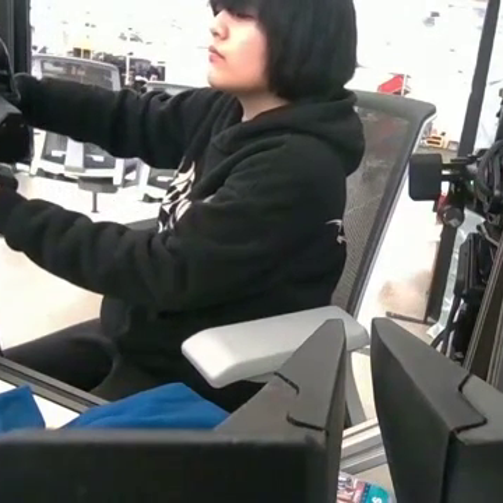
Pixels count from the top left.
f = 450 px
- How far would the fingers have to move in a straight line to touch the black hoodie near [238, 260]?
- ~39.2 cm
